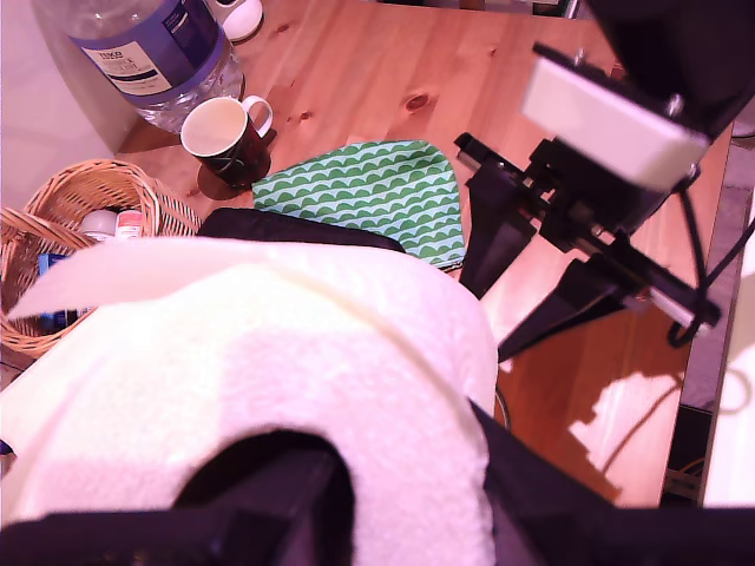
Operator: Planning a pinch grasp on the mug at pixel <221, 136>: how wide is it?
A. 4 inches
B. 5 inches
Robot: A
Operator: Please estimate how far the mug at pixel <221, 136> lies from the bottle at pixel <163, 52>.
A. 16 inches
B. 8 inches
C. 4 inches
Robot: C
Operator: What depth would a depth sensor at the camera report for the bottle at pixel <163, 52>?
A. 40 inches
B. 24 inches
Robot: B
